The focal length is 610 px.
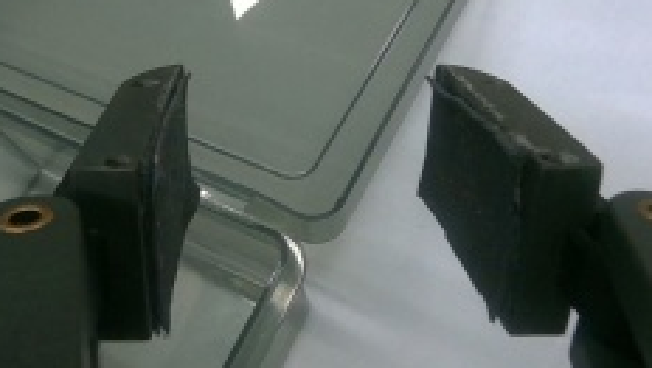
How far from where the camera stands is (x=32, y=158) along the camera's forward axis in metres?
0.174

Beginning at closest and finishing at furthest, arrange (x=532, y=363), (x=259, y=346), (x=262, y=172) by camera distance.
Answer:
1. (x=259, y=346)
2. (x=532, y=363)
3. (x=262, y=172)

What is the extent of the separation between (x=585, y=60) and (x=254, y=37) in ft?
0.324

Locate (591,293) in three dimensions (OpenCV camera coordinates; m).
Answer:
(0.032, 0.013, 0.079)

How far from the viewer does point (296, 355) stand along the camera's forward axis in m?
0.153

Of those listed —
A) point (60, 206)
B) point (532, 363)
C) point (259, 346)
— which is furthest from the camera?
point (532, 363)

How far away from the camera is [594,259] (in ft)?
0.254

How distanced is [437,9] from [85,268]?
0.155m

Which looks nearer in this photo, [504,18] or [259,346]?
[259,346]

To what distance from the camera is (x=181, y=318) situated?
158 millimetres

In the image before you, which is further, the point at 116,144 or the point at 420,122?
the point at 420,122

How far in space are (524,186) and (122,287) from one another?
0.052 metres

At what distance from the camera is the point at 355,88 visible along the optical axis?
0.182m

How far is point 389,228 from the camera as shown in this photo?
0.164 meters

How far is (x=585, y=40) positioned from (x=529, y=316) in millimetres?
122

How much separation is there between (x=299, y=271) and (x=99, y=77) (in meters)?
0.114

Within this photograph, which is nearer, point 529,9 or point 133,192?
point 133,192

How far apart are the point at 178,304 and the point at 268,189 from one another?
3.9 cm

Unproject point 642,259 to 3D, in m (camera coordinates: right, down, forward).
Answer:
(0.033, 0.008, 0.069)

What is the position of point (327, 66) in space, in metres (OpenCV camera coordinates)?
(0.000, -0.036, 0.187)

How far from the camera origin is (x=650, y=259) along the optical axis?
0.069m

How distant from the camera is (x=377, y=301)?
0.156 m

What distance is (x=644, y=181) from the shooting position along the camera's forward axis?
161mm
